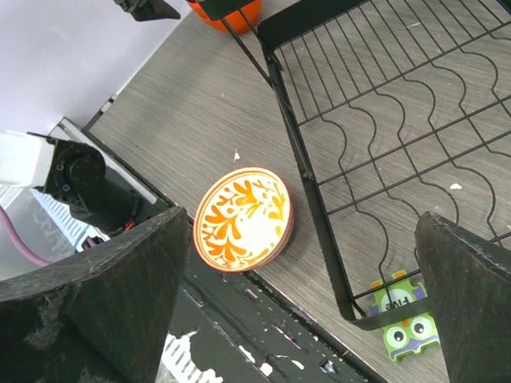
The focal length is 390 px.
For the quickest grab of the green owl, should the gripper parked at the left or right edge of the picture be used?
right

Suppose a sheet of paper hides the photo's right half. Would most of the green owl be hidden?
yes

